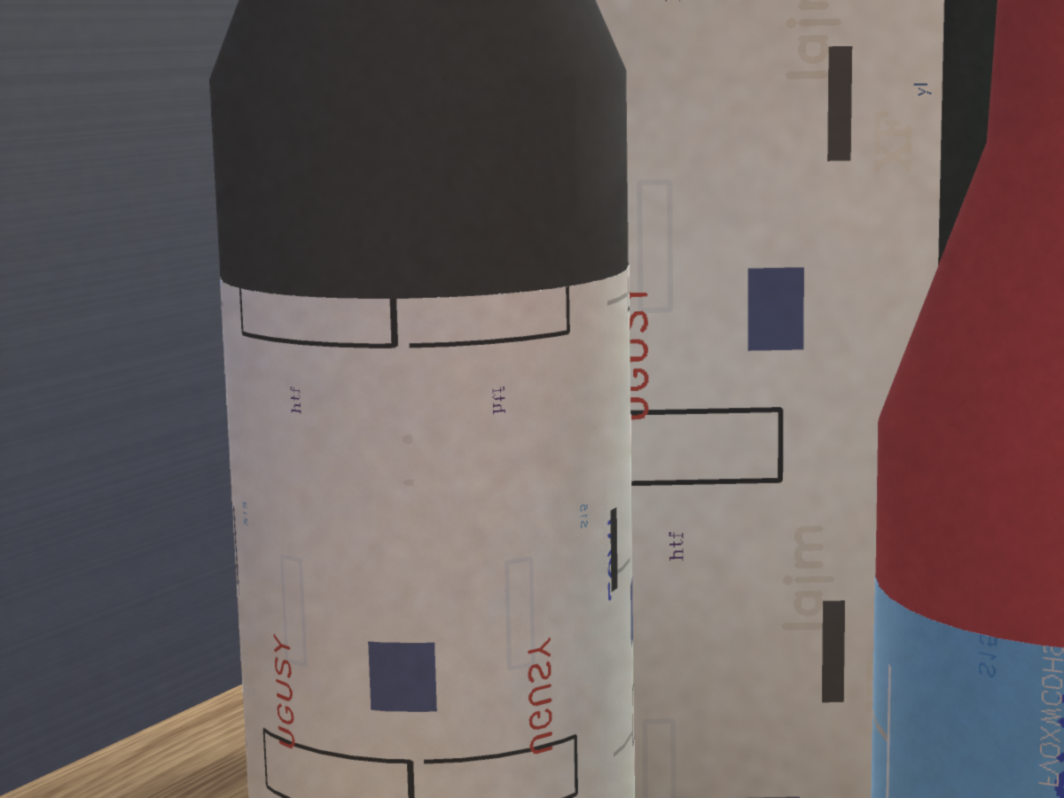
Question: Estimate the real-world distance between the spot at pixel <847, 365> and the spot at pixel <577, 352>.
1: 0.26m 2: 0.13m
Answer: 2

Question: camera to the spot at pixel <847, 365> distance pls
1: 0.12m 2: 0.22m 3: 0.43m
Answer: 3

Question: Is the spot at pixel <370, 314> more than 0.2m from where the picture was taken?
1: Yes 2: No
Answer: 1

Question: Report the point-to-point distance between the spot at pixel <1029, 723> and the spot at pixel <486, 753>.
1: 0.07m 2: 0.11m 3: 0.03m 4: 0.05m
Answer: 2

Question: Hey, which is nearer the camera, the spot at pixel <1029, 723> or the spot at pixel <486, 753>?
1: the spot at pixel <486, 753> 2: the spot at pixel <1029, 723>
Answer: 2

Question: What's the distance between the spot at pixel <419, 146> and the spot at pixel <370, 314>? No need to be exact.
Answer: 0.03m

